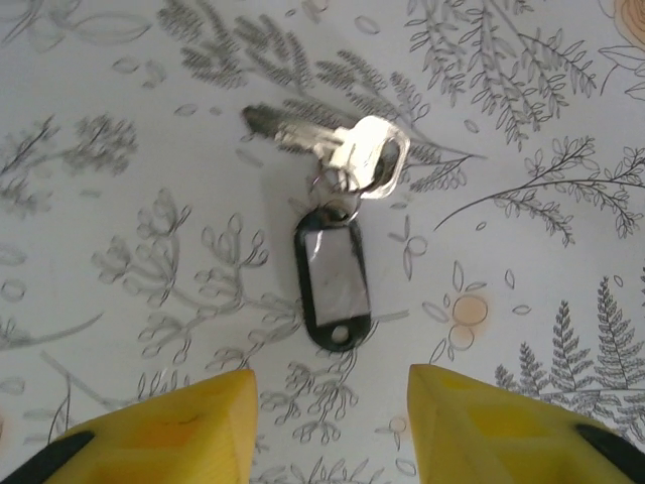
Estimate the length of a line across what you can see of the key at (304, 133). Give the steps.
Actual size ~ 5.4 cm
Opposite edges: (242, 111), (401, 168)
Apparent size = sqrt((401 - 242)**2 + (168 - 111)**2) = 169 px
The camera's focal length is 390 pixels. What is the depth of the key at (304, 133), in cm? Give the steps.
Distance = focal length * actual size / apparent size = 390 * 5.4 / 169 = 12.5 cm
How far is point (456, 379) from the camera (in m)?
0.082
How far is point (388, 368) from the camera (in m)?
0.136
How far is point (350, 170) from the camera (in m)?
0.127
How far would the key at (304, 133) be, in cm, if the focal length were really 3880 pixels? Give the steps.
Distance = focal length * actual size / apparent size = 3880 * 5.4 / 169 = 124.0 cm
